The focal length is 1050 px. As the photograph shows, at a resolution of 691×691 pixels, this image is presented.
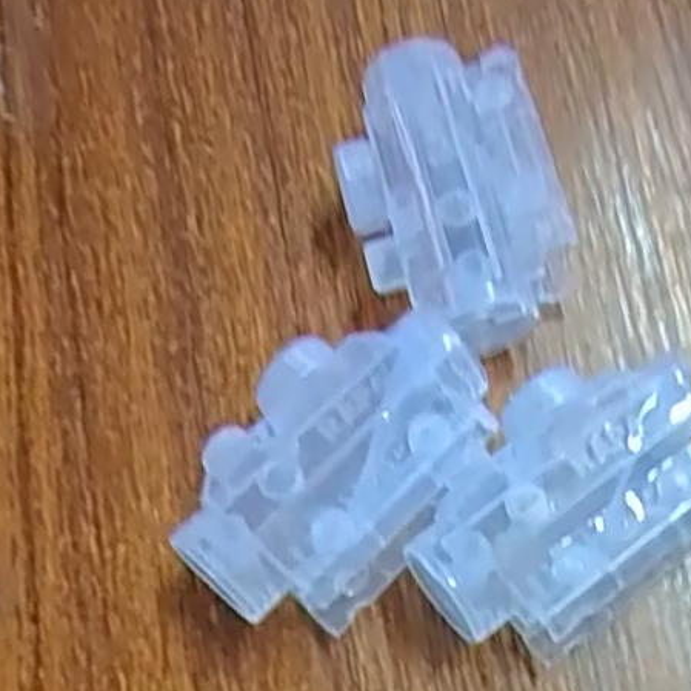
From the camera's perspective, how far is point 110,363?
24.5cm

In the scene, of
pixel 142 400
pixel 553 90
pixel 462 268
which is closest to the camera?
pixel 462 268

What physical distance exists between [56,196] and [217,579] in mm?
112

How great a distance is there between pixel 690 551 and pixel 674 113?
112mm

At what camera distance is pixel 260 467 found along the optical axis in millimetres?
204

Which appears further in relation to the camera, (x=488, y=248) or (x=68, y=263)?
(x=68, y=263)

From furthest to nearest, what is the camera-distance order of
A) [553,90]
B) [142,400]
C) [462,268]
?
[553,90] > [142,400] > [462,268]

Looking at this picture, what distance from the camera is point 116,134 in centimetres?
26.9

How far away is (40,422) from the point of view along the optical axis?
0.24 metres

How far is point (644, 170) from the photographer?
25.4cm

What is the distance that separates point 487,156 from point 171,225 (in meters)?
0.08

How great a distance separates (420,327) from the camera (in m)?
0.22

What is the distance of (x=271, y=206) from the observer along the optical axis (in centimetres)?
26.0

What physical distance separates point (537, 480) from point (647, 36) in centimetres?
13.5

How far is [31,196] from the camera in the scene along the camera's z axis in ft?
0.87

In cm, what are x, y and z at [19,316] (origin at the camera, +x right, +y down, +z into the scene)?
(-7.5, -0.6, 25.3)

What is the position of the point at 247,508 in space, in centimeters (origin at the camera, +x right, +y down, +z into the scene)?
(-1.9, 3.1, 20.0)

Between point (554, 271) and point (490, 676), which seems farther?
point (554, 271)

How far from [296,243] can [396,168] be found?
0.109ft

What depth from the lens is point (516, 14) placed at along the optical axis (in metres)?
0.28

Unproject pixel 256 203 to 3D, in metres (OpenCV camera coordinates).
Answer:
(-0.021, -0.033, 0.260)

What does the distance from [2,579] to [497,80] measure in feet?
0.50
